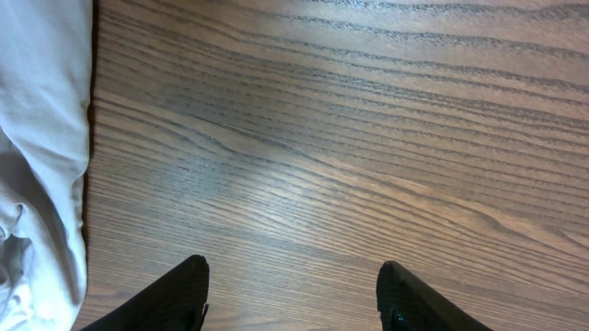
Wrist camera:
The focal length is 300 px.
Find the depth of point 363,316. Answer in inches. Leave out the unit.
10.4

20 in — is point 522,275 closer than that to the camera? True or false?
true

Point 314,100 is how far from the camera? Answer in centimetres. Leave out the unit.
16.1

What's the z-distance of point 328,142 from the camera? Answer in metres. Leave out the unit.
0.175

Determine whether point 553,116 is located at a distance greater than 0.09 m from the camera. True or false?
true

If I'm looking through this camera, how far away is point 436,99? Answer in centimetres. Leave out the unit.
16.5

